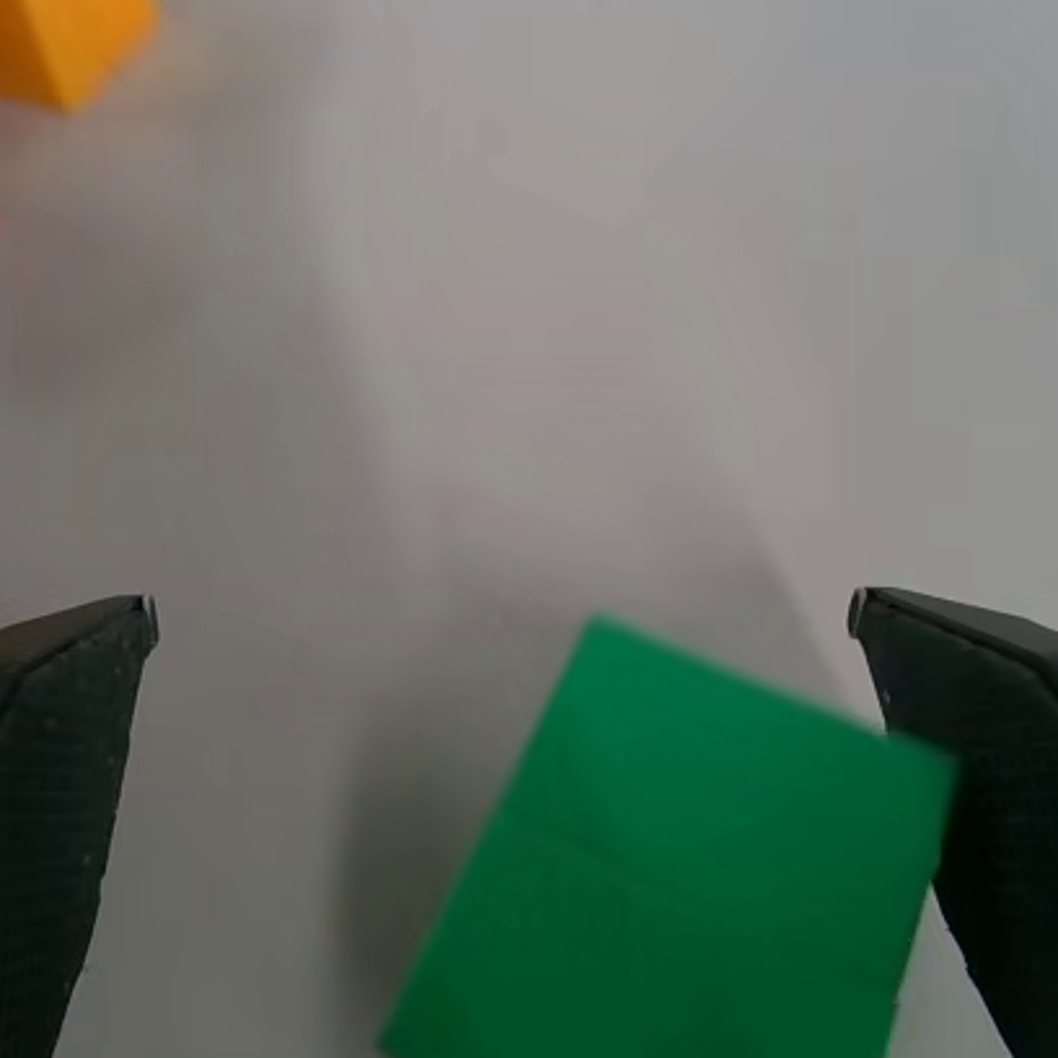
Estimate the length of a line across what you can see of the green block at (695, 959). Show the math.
Actual size ≈ 3.3 cm
Edges: (466, 868), (889, 1036)
Apparent size = √((889 - 466)² + (1036 - 868)²) = 455 px
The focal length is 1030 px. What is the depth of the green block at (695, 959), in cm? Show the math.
Distance = focal length × actual size / apparent size = 1030 × 3.3 / 455 = 7.5 cm
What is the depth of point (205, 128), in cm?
17.6
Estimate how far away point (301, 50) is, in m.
0.186
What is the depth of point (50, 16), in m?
0.173
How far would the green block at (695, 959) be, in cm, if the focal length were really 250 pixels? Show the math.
Distance = focal length × actual size / apparent size = 250 × 3.3 / 455 = 1.8 cm
